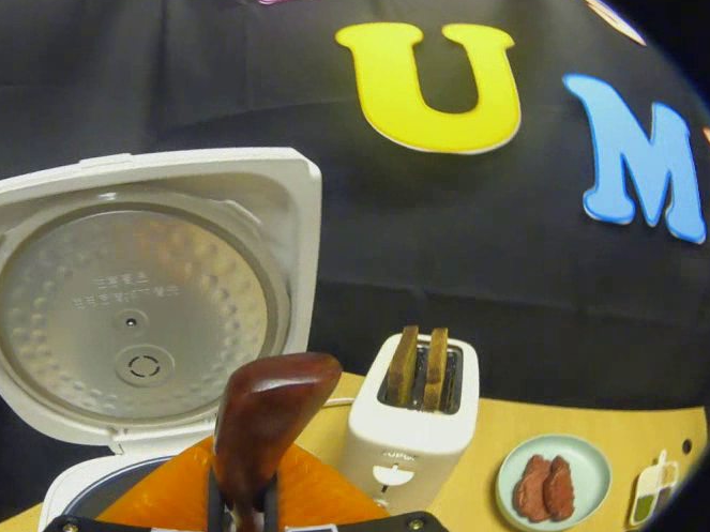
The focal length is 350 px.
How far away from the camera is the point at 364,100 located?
0.551 metres

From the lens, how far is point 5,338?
121 mm

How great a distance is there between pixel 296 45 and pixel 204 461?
73.3 centimetres

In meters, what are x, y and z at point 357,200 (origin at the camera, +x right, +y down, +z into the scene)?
(0.008, -0.129, 0.601)

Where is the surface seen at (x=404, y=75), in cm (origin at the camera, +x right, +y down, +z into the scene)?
(11.9, -37.4, 52.4)

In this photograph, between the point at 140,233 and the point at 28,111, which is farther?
the point at 28,111

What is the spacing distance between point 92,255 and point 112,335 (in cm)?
6.0

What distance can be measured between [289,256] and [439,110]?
48.1 cm

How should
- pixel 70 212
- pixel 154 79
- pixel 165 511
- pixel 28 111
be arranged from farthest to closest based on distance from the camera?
1. pixel 154 79
2. pixel 28 111
3. pixel 70 212
4. pixel 165 511

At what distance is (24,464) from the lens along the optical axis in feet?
1.578

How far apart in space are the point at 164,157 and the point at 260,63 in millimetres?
596

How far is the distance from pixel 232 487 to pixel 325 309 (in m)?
0.580

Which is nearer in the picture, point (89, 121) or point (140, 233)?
point (140, 233)

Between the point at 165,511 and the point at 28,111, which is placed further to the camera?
the point at 28,111

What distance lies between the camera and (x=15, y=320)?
12.4 cm

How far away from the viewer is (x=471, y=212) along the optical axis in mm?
555

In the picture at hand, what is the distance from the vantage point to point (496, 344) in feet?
1.908

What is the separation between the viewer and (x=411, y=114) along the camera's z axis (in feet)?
1.773

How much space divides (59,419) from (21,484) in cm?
98.1

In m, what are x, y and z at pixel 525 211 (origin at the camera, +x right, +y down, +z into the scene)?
(0.297, -0.105, 0.528)

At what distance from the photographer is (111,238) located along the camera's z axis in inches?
5.69

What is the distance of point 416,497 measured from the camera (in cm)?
26.9

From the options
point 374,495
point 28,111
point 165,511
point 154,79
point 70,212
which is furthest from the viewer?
point 154,79
